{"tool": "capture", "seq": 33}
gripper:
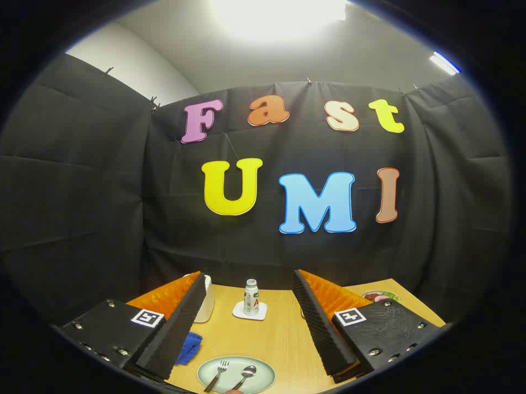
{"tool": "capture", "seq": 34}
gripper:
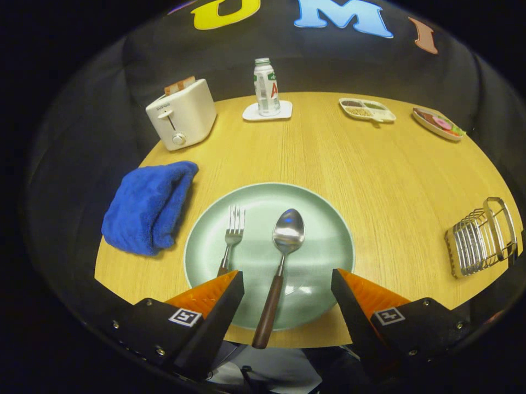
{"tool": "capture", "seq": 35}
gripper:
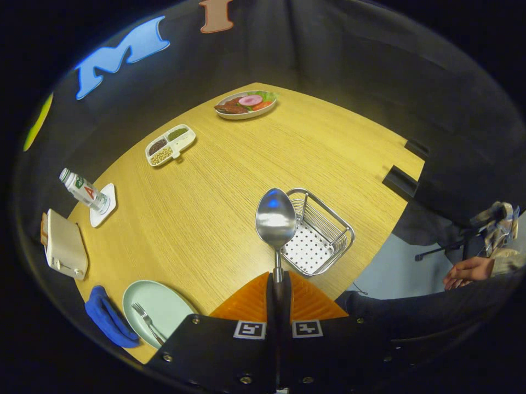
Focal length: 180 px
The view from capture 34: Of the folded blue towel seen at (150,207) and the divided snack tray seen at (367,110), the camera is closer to the folded blue towel.
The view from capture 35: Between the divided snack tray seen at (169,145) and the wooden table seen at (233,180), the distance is 26.7 cm.
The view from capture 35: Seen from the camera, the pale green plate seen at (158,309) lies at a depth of 21.0 cm.
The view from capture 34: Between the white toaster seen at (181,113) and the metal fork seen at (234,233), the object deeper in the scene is the white toaster.
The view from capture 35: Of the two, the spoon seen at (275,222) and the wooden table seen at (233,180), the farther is the wooden table.
